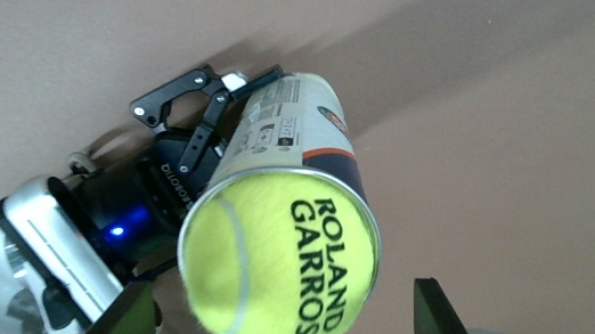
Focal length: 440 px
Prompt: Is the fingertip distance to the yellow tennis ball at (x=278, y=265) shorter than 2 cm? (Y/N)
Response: N.

